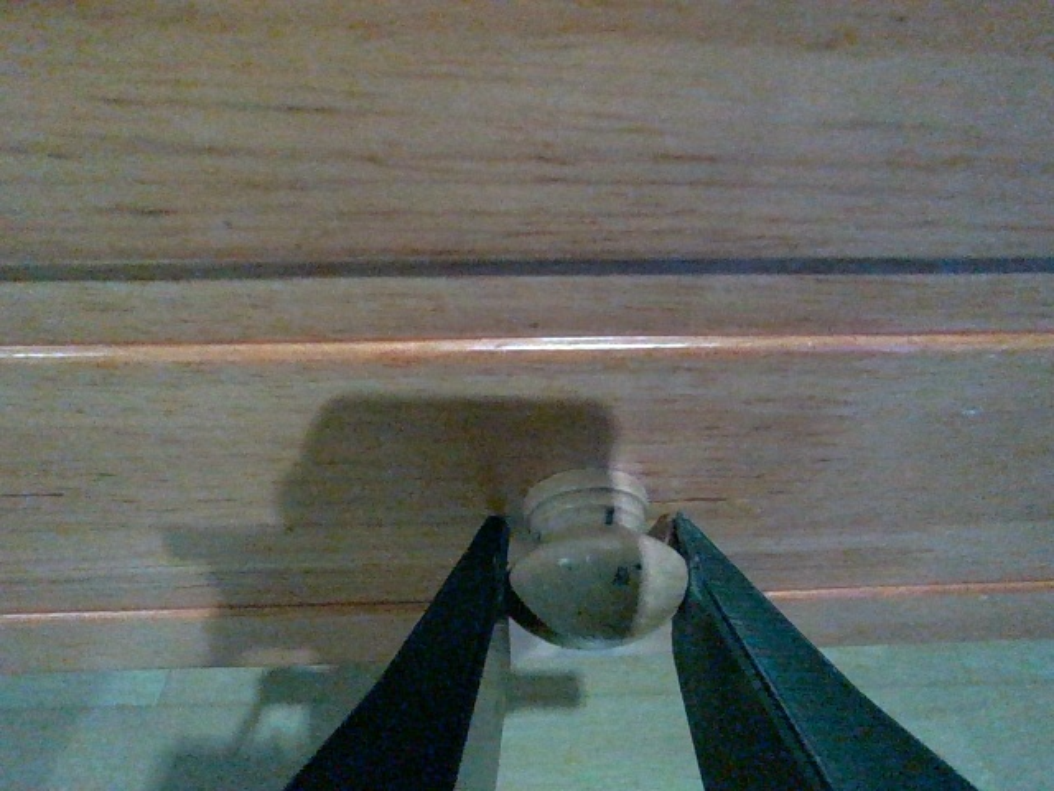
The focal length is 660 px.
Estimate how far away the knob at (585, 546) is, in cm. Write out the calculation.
Physical size ≈ 2.3 cm
Edges: (556, 475), (626, 642)
Apparent size = sqrt((626 - 556)^2 + (642 - 475)^2) = 181 px
Distance = focal length * physical size / apparent size = 660 * 2.3 / 181 = 8.4 cm
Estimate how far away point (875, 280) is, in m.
0.067
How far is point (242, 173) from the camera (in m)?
0.056
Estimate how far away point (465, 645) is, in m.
0.071
